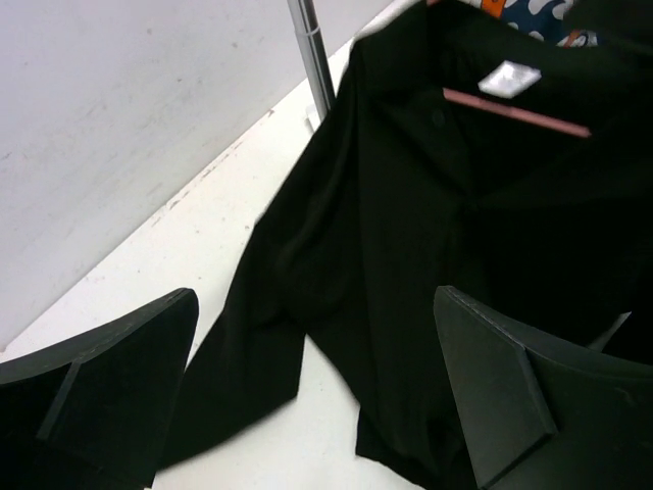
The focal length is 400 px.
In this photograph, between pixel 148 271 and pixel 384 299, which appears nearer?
pixel 384 299

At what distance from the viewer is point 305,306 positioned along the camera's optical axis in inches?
18.50

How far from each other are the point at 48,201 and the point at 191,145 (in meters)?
0.212

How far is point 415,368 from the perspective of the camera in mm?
388

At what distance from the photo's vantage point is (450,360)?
0.428 ft

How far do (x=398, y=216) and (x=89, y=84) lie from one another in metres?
0.407

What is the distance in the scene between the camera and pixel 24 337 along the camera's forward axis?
1.910ft

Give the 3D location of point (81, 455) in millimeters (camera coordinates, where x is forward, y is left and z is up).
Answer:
(80, 51, -42)

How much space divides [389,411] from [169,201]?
0.476 meters

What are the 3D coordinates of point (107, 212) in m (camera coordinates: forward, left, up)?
(0.588, 0.329, 0.056)

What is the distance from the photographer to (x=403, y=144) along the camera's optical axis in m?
0.413

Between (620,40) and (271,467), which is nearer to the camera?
(620,40)

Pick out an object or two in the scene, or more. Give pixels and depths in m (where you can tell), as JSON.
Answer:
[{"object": "hanger bar", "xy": [514, 112]}, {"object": "dangling sleeve", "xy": [255, 348], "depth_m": 0.478}]

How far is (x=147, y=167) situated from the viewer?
1.951ft

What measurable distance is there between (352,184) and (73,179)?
0.376 meters

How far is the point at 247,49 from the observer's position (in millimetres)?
607

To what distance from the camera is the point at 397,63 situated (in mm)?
383
